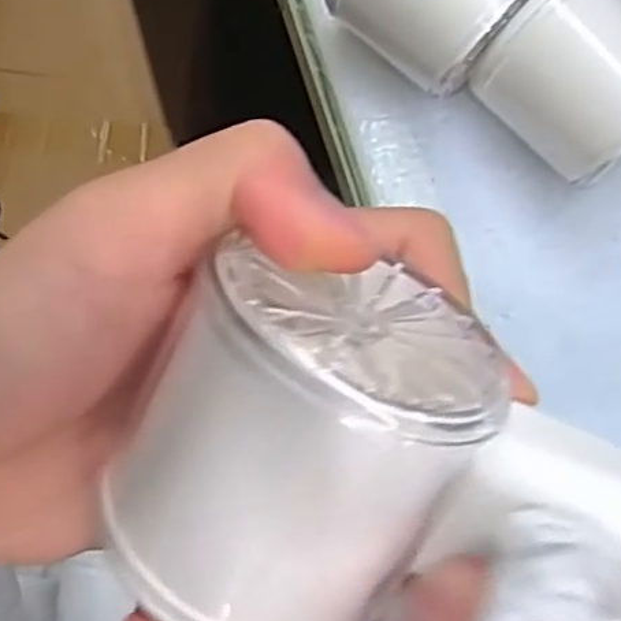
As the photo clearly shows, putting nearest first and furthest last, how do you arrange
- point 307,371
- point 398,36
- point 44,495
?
point 307,371, point 44,495, point 398,36

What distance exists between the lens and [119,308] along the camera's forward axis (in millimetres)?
133

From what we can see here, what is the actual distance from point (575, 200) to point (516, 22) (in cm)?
7.4

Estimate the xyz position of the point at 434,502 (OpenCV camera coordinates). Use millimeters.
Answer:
(20, 32, 141)

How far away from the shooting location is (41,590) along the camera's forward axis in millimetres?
297

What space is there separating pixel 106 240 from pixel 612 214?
0.753ft

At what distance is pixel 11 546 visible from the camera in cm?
16.4

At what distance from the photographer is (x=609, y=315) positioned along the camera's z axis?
297 millimetres

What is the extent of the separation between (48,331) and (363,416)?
0.054m

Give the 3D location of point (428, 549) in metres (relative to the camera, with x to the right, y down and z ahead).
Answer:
(0.020, 0.041, 0.144)

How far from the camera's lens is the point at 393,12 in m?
0.277

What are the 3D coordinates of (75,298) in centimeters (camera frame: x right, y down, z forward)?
(-3.8, -0.2, 13.1)

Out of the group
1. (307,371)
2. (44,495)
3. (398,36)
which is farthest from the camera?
(398,36)

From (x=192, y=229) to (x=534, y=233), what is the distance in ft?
0.656

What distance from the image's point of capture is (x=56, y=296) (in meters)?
0.130

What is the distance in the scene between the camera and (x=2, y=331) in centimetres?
13.4

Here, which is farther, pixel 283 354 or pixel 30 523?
pixel 30 523

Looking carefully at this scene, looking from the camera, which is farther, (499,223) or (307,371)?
(499,223)

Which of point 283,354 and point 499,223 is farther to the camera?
point 499,223

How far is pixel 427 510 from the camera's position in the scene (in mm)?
141

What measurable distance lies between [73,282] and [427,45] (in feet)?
0.613

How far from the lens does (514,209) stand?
1.006ft
